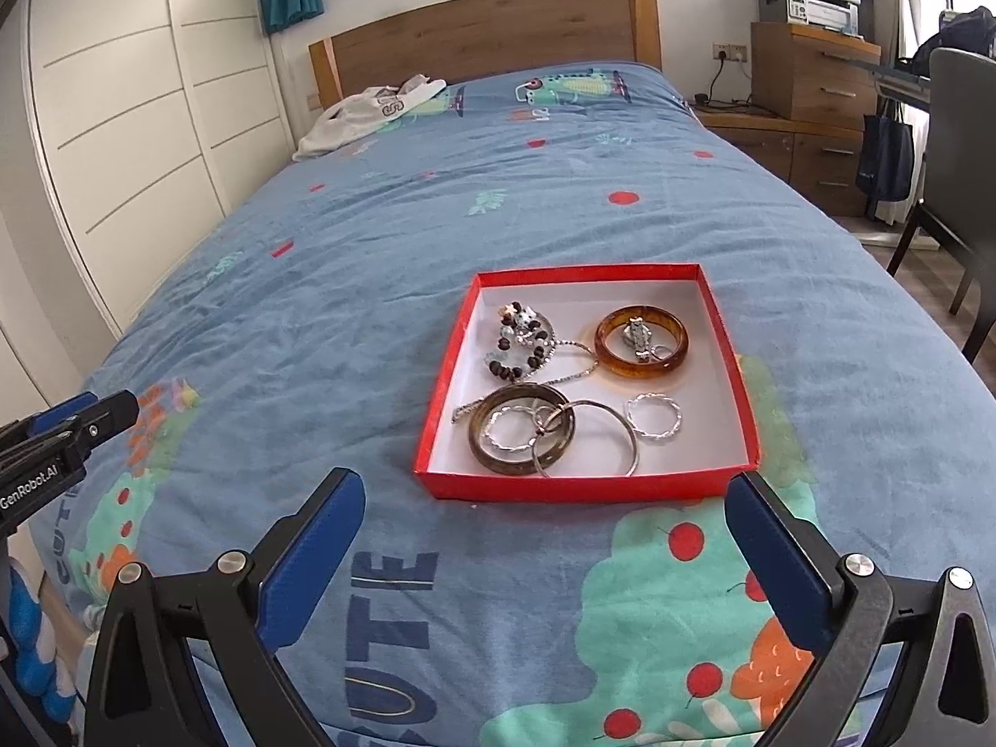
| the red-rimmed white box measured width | 21.2 cm |
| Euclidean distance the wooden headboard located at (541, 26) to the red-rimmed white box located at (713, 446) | 181.6 cm |
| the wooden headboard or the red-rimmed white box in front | the red-rimmed white box |
